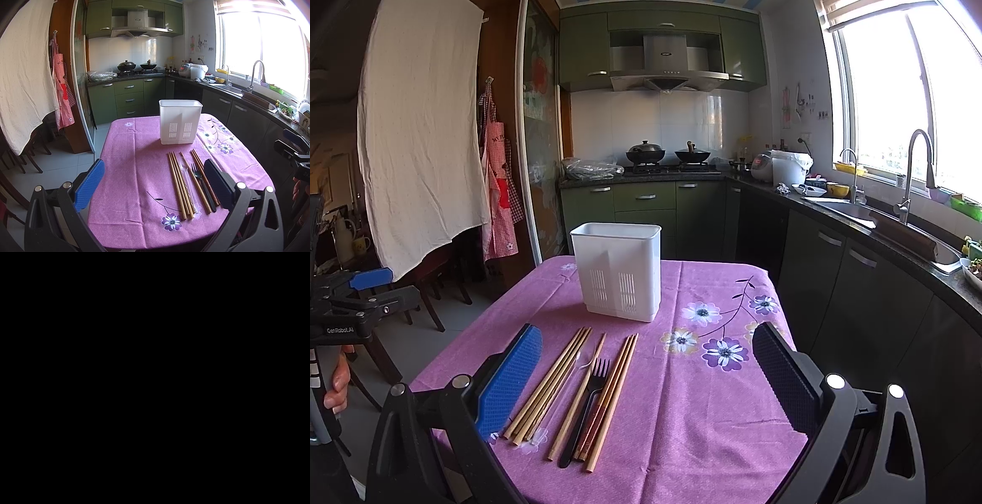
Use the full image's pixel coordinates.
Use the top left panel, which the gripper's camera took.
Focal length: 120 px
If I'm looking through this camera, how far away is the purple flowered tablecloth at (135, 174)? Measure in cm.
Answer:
33.5cm
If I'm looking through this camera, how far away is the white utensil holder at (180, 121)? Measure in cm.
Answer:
40.0cm
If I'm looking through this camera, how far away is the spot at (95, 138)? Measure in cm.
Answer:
168.1cm
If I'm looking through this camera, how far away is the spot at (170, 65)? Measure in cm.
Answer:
226.4cm
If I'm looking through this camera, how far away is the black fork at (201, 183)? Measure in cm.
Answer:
29.6cm
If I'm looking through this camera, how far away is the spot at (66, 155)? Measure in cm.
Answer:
131.8cm
